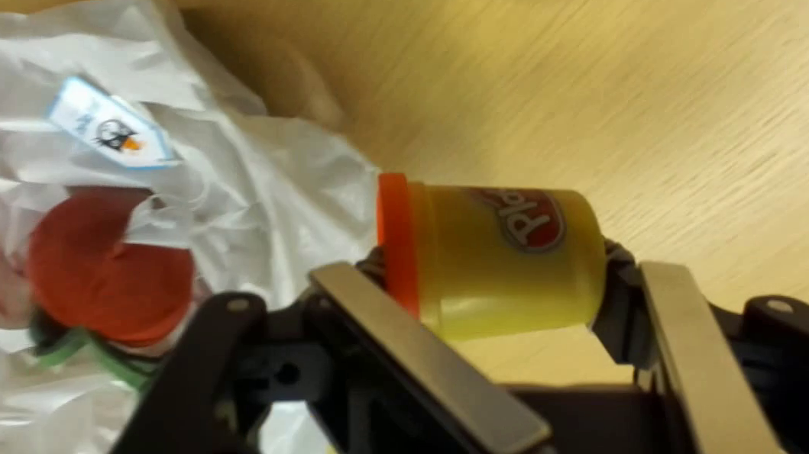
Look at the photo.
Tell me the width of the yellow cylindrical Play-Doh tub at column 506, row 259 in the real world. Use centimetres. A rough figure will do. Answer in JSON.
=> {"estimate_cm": 4}
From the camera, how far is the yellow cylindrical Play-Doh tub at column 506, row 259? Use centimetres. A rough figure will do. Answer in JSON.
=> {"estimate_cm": 13}
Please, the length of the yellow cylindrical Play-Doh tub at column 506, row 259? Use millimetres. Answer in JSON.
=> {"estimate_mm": 53}
